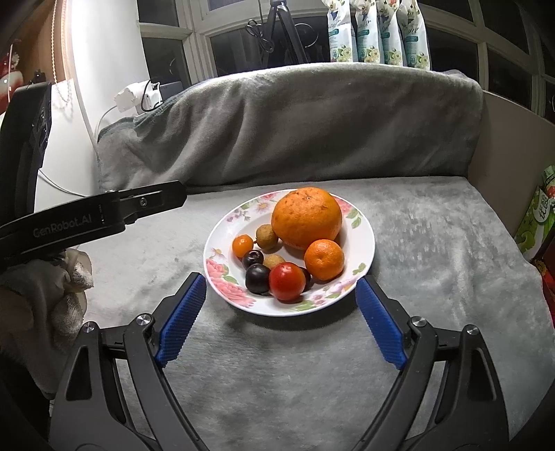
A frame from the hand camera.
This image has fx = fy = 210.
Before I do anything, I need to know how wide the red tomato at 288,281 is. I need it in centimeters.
3.0 centimeters
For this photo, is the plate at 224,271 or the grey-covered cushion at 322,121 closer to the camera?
the plate
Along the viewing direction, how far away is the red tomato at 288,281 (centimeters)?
16.0 centimeters
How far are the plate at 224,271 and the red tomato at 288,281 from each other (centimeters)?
7.7 centimeters
